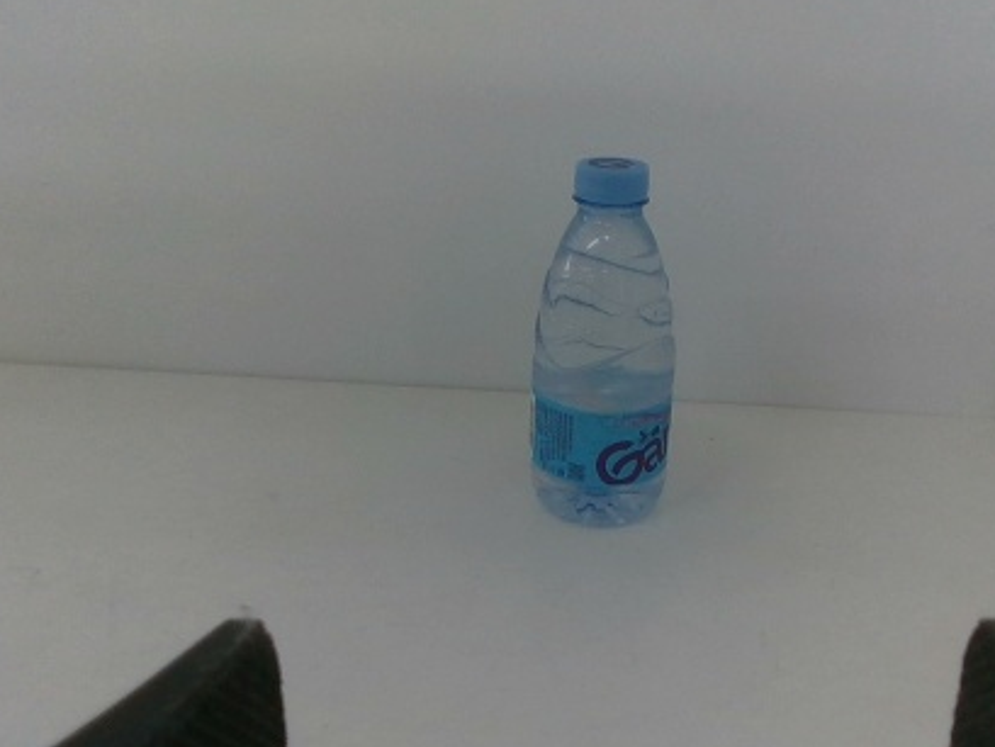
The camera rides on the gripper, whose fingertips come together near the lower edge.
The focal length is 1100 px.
Prompt: how far do I still have to push forward to be even with the bottle cap
(Unit: centimetres) No need to be exact.
Response: ~37 centimetres

